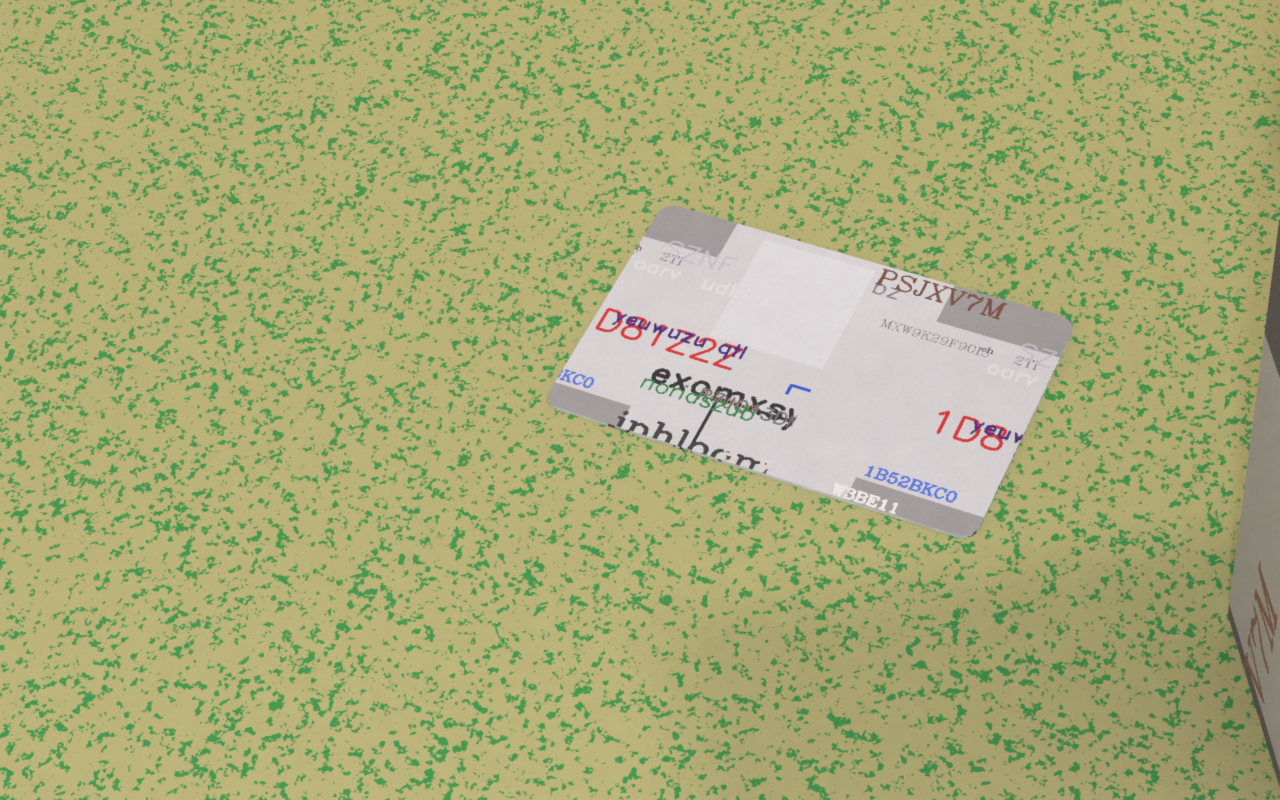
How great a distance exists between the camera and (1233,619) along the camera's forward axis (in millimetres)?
459

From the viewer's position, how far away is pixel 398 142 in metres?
0.55

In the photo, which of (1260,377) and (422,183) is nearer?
(1260,377)

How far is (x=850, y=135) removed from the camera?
54.3 cm

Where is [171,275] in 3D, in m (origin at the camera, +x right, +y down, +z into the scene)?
(-0.093, -0.025, 0.537)

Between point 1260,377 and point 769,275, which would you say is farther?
point 769,275

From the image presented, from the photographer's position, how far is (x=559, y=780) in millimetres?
457

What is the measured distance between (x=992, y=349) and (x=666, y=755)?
0.10 metres

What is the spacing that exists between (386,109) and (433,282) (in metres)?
0.05

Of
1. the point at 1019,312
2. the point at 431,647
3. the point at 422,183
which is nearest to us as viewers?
the point at 431,647

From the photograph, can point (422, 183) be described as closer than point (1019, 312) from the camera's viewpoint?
No

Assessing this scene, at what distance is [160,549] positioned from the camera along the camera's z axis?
1.626 feet

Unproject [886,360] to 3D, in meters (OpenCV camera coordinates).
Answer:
(0.046, -0.007, 0.505)

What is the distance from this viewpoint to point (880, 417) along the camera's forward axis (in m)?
0.50

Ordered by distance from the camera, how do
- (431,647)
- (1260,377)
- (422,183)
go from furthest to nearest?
(422,183) > (431,647) > (1260,377)

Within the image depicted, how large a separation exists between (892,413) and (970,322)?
0.085 feet

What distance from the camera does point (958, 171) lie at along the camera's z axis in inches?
21.02

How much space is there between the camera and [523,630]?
47.7 cm

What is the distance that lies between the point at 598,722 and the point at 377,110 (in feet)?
0.52

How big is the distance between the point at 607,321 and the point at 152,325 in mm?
90

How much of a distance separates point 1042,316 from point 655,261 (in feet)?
0.25

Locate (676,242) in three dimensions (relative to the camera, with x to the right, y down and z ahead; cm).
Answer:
(0.7, -3.1, 52.9)

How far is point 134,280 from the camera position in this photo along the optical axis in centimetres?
53.8
